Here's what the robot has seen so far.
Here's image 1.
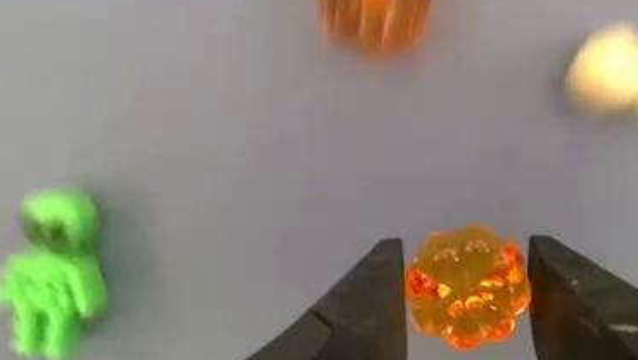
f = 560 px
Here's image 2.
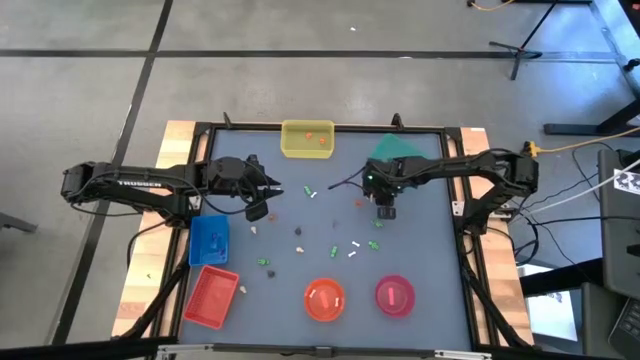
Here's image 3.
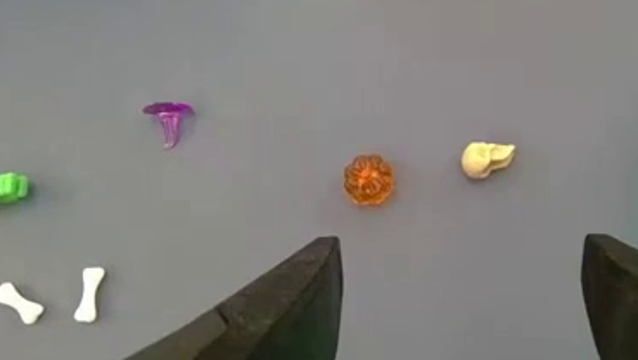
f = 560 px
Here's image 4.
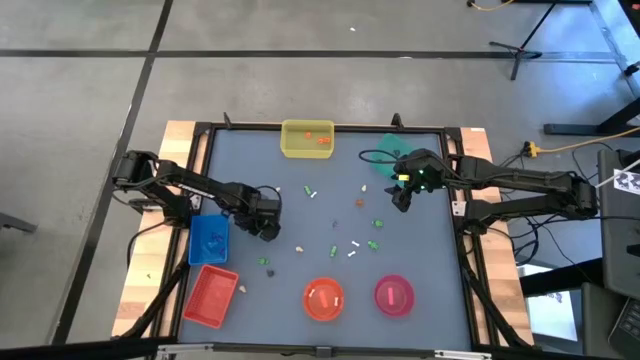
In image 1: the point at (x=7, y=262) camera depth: 13cm
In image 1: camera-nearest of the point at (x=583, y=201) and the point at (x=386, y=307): the point at (x=386, y=307)
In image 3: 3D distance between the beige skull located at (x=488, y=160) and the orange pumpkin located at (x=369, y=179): 5cm
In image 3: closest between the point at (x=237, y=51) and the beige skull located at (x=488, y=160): the beige skull located at (x=488, y=160)
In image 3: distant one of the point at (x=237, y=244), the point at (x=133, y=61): the point at (x=133, y=61)
